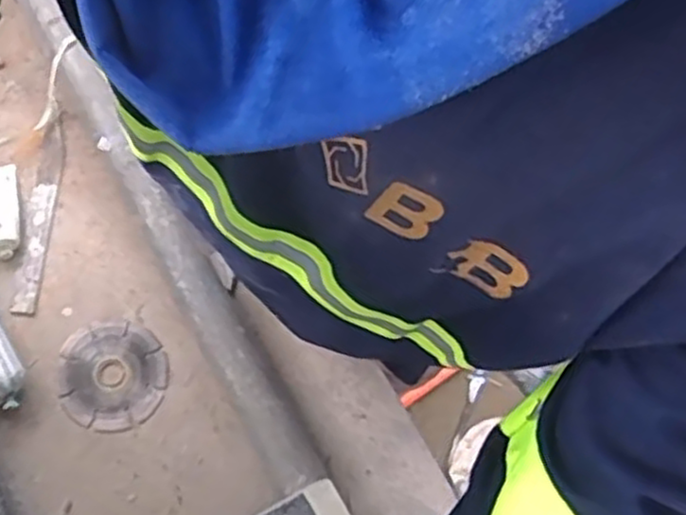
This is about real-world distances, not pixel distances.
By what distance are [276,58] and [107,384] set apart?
531 mm

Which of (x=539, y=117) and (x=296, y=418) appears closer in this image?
(x=539, y=117)

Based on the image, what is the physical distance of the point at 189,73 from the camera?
22.2 centimetres

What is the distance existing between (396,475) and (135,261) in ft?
1.059

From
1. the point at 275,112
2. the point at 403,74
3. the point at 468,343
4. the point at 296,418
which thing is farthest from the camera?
the point at 296,418

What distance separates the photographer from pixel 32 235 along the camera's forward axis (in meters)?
0.698

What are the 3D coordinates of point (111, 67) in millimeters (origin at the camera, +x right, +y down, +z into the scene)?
(-66, -54, 203)

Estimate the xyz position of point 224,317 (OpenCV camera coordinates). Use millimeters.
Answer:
(-106, 54, 648)

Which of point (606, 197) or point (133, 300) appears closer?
point (606, 197)

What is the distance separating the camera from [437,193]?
0.263 metres

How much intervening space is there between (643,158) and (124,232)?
1.928 feet

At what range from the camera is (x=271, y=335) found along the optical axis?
0.709 metres

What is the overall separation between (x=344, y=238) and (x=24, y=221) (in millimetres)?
500

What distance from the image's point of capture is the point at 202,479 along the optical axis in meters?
0.661

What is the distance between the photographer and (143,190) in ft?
2.184

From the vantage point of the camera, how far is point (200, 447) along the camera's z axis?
0.670 metres

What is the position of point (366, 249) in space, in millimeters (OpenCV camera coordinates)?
(9, -3, 307)

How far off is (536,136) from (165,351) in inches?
21.32

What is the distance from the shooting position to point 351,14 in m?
0.202

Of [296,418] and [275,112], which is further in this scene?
[296,418]

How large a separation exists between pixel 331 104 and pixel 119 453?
21.35 inches

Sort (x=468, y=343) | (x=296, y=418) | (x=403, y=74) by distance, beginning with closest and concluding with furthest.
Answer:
1. (x=403, y=74)
2. (x=468, y=343)
3. (x=296, y=418)

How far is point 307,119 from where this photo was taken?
8.33 inches
